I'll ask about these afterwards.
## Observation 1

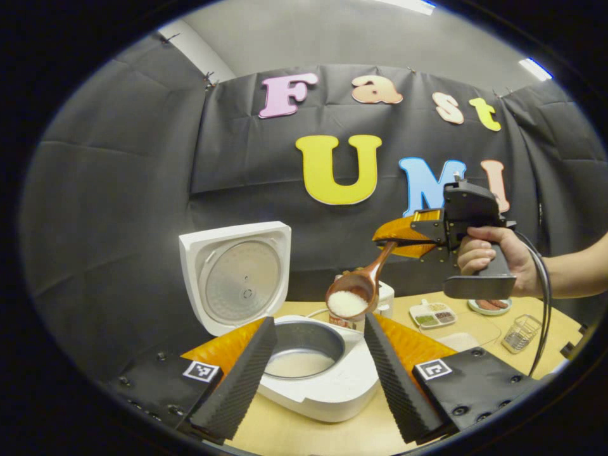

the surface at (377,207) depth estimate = 82.0 cm
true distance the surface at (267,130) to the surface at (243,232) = 69.6 cm
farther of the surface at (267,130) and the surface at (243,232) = The surface at (267,130)
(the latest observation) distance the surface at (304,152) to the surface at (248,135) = 29.6 cm
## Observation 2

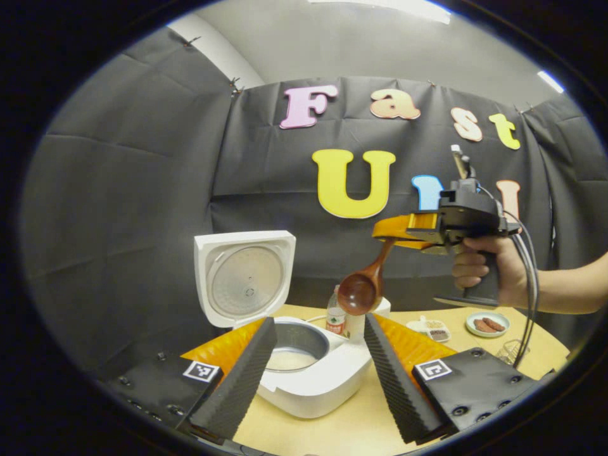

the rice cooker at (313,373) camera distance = 26.6 cm
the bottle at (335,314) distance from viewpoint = 64.2 cm
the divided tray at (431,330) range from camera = 59.4 cm
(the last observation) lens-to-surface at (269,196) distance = 91.6 cm
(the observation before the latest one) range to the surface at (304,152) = 80.4 cm
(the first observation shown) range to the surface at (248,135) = 83.2 cm
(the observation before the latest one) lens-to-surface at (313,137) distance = 79.4 cm
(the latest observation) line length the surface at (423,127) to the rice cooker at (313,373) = 114.0 cm
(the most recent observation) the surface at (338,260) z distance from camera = 87.6 cm
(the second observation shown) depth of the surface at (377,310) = 58.7 cm
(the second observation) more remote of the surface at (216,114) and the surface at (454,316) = The surface at (216,114)
